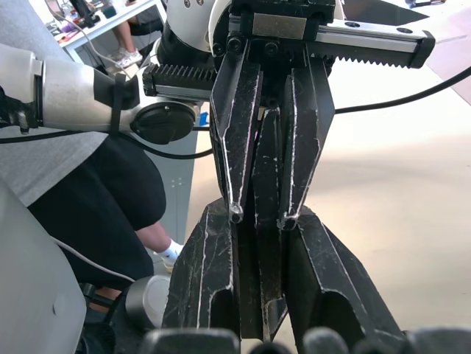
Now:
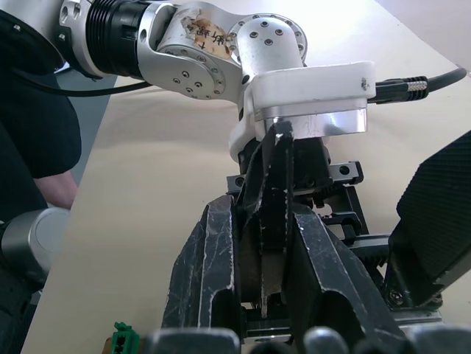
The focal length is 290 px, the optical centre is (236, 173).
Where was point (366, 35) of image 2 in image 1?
[407, 114]
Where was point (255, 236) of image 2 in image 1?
on the gripper
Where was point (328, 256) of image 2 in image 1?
on the gripper
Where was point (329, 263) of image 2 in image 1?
on the gripper
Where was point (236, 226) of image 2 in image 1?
on the gripper
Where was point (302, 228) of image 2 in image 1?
on the gripper
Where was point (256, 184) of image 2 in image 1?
on the gripper
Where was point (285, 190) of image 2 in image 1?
on the gripper
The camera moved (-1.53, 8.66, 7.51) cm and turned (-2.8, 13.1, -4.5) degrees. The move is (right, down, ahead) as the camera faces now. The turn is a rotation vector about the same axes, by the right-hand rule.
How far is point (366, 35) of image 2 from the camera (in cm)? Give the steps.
In image 1: (407, 114)
Lens distortion: small
Without the rotation = (407, 114) rotated by (2.8, -13.1, 4.5) degrees = (332, 116)
Disparity in y = 116 - 35 = 81 px
Pixels from centre = 116 - 173 = -57 px
Depth = (focal length × move down - pixels from centre × move ahead) / disparity = (290 × 8.66 - (-57) × 7.51) / 81 = (2511.4 - (-428.07)) / 81 = 2939.47 / 81 = 36.3 cm
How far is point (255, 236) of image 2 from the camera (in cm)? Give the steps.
In image 1: it moves with the camera, so can't triangulate
Estimated depth ≈ 7.4 cm
